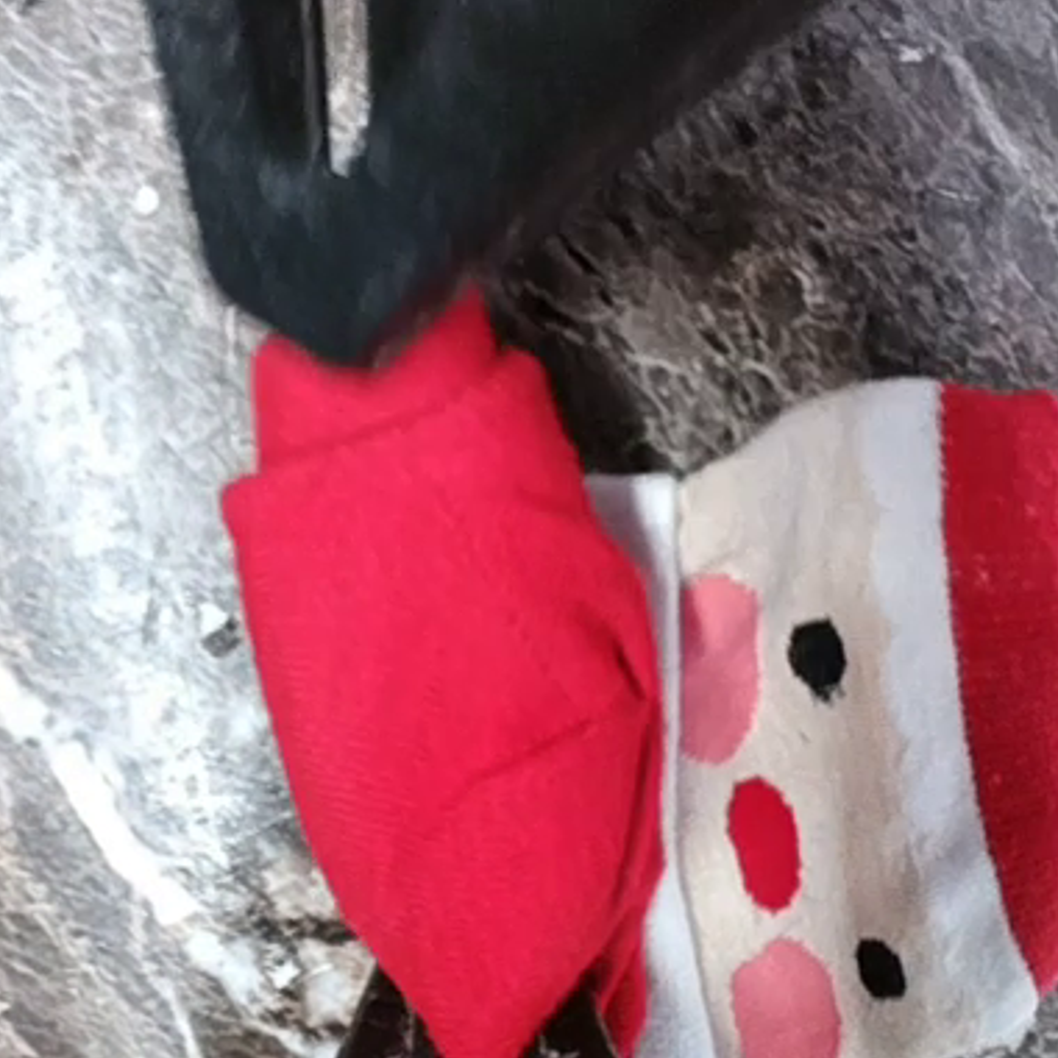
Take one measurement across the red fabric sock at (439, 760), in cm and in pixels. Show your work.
Real span ≈ 3.0 cm
Edge pixels: (293, 797), (658, 705)
Apparent span = √((658 - 293)² + (797 - 705)²) = 376 px
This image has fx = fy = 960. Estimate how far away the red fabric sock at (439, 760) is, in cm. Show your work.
Depth = focal length × real span / apparent span = 960 × 3.0 / 376 = 7.7 cm
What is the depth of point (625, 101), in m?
0.049
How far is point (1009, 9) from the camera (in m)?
0.098
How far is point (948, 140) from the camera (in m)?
0.099
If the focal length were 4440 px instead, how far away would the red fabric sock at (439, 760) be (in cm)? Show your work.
Depth = focal length × real span / apparent span = 4440 × 3.0 / 376 = 35.4 cm
